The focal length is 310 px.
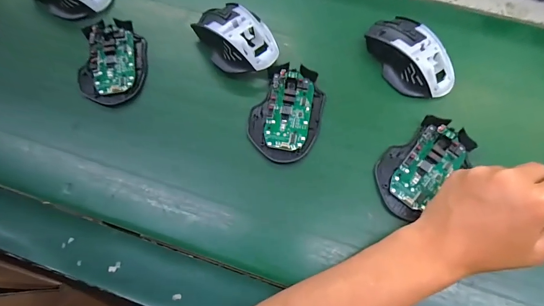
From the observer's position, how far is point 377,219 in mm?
302

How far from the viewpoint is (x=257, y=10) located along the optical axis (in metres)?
0.41

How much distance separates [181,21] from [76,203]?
0.820 feet

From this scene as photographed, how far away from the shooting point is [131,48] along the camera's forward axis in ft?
1.23

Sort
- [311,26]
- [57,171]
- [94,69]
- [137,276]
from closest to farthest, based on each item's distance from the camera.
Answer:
[137,276], [57,171], [94,69], [311,26]

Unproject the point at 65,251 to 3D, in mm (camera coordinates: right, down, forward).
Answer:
(-185, 88, 281)

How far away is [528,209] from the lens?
217mm

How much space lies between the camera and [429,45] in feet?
1.14

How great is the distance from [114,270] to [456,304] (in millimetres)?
301

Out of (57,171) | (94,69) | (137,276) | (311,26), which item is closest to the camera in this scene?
(137,276)

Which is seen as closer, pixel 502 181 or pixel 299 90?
pixel 502 181

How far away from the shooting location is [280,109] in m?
0.34

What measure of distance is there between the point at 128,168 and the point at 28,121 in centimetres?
13.6

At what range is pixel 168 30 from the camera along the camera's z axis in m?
0.40

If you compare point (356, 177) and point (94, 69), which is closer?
point (356, 177)

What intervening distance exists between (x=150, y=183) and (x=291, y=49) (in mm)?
223

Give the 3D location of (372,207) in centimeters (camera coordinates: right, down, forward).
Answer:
(9.8, 5.3, 30.6)

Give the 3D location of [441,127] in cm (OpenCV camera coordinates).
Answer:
(17.2, -2.6, 31.8)

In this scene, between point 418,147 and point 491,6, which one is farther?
point 491,6

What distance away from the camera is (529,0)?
1.388ft

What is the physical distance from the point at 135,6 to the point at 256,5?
0.16 m

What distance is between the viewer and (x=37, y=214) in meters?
0.29

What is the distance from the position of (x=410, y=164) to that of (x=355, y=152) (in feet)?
0.18
